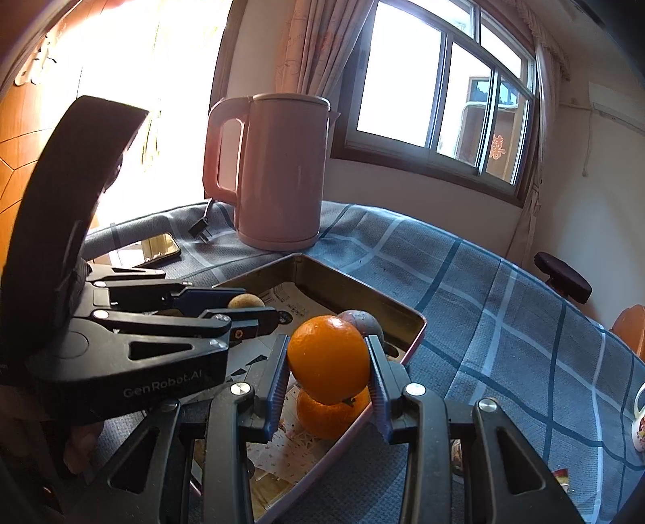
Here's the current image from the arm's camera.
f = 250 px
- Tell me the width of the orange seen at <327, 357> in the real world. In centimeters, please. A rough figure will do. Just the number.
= 3
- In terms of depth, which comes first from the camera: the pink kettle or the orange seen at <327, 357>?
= orange
